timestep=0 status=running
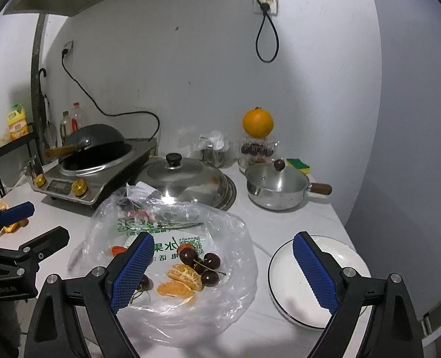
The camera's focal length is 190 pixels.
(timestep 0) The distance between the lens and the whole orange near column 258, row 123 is 51.3 cm.
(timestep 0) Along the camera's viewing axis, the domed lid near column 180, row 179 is 43.8 cm out.
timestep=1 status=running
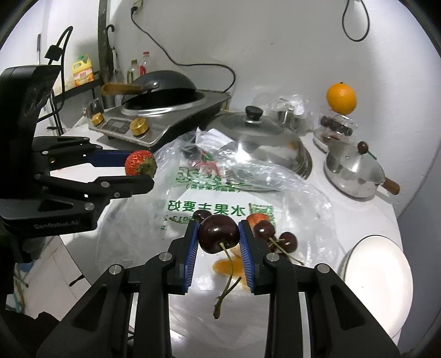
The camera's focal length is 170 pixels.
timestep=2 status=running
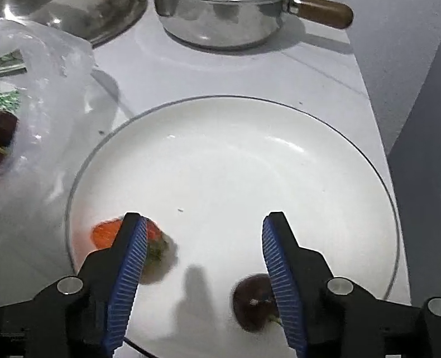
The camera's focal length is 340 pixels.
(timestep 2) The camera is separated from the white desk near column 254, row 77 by 32.1 cm.
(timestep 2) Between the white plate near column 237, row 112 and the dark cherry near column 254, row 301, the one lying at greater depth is the white plate.
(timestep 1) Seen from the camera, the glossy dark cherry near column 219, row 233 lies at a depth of 10.6 cm.
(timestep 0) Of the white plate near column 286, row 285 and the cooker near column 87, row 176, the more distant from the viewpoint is the cooker.
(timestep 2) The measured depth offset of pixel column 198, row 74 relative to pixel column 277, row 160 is 7.9 cm.
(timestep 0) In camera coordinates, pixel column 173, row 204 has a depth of 34.7 cm.
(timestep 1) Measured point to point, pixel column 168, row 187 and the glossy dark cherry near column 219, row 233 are 16.8 cm apart.
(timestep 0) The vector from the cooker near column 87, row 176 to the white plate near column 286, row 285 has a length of 51.0 cm.
